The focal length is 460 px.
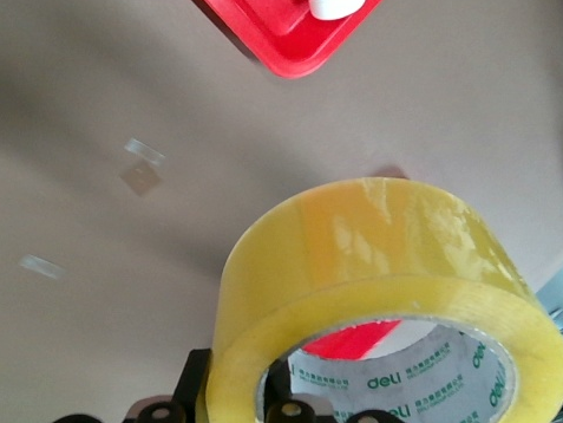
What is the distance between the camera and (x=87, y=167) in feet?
1.123

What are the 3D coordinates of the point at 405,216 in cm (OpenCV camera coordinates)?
(3.6, 0.1, 13.3)

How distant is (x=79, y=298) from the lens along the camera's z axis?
41.6 cm

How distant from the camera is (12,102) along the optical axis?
288 mm

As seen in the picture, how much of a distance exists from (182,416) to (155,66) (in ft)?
0.866

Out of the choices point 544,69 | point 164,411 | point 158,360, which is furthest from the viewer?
point 544,69

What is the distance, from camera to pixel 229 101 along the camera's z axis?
14.56 inches

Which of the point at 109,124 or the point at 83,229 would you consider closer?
the point at 109,124

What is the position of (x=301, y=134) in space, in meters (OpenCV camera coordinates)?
(0.019, -0.073, 0.432)

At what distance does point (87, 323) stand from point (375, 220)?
391 mm

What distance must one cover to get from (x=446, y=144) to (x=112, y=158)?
15.59 inches

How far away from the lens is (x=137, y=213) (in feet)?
1.282

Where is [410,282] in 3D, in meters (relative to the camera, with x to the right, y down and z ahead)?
(0.032, 0.018, 0.116)

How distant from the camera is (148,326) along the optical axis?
0.488 meters

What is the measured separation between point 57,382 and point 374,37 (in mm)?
464

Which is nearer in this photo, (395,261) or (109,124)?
(395,261)

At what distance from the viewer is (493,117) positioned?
57.7 cm

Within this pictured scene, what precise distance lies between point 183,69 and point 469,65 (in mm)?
321

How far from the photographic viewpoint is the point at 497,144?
62.1cm

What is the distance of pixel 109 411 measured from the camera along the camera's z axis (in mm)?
549

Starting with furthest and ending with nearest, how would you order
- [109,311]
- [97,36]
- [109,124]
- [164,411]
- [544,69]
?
[544,69], [109,311], [109,124], [97,36], [164,411]

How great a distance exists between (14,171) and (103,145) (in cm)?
6.3

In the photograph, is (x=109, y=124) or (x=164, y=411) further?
(x=109, y=124)
